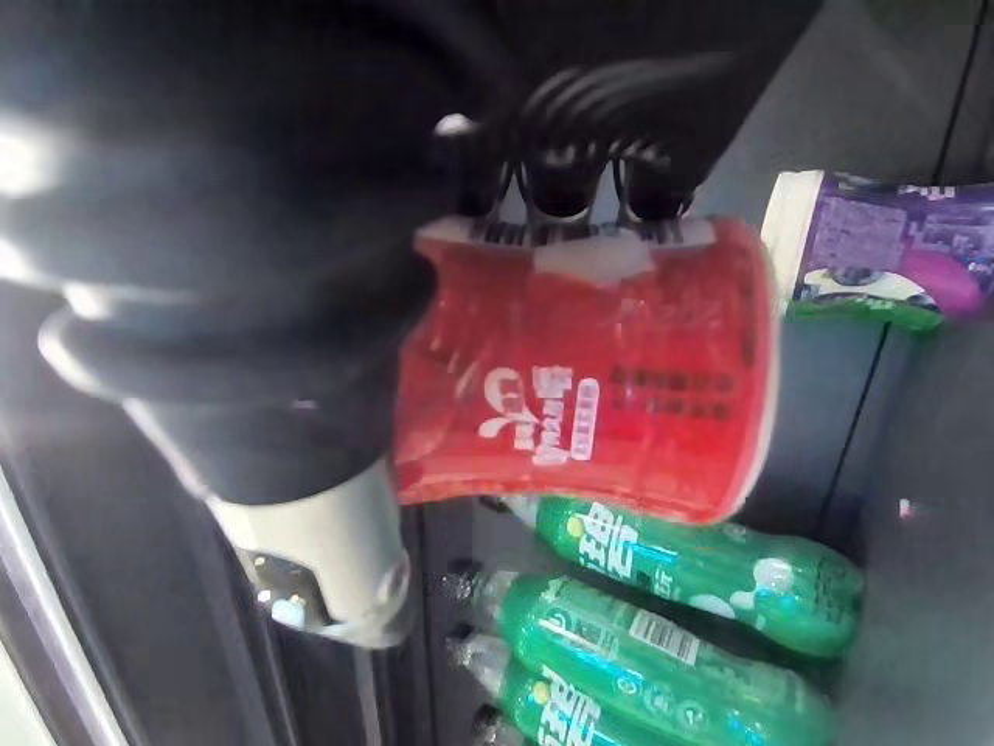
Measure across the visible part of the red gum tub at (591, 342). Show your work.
Actual size ≈ 4.9 cm
Edge pixels: (581, 497), (598, 236)
Apparent size = √((598 − 581)² + (497 − 236)²) = 262 px
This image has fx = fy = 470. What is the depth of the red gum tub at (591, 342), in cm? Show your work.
Distance from the camera = focal length × actual size / apparent size = 470 × 4.9 / 262 = 8.8 cm
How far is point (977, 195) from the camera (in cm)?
17.0
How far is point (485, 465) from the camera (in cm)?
8.7
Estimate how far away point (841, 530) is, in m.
0.257
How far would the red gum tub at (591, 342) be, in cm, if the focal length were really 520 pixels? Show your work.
Distance from the camera = focal length × actual size / apparent size = 520 × 4.9 / 262 = 9.7 cm
